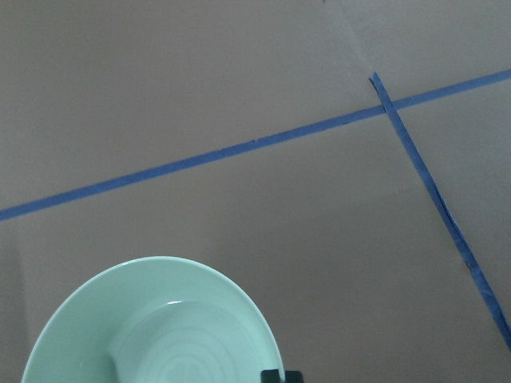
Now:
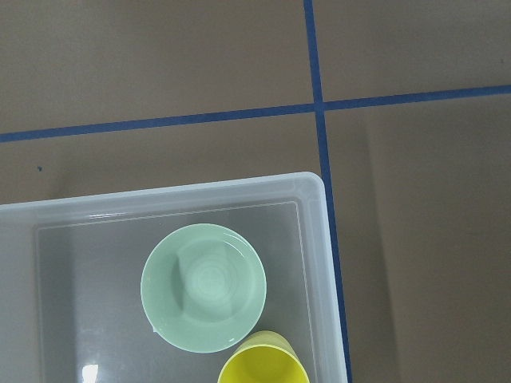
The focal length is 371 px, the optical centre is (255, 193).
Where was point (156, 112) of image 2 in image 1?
out of view
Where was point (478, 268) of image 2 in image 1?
out of view
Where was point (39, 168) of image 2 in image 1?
out of view
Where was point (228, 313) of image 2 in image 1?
out of view
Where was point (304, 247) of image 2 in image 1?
out of view
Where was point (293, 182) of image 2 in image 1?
out of view
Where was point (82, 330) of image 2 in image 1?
out of view
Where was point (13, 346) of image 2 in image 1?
out of view
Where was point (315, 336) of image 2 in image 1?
out of view
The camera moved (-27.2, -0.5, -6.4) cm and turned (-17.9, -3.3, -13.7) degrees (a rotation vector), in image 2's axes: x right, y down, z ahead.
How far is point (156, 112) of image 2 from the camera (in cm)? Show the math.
In image 1: out of view, so can't triangulate
Estimated depth ≈ 41.3 cm
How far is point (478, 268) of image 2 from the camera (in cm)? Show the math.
In image 1: out of view, so can't triangulate
Estimated depth ≈ 38.2 cm
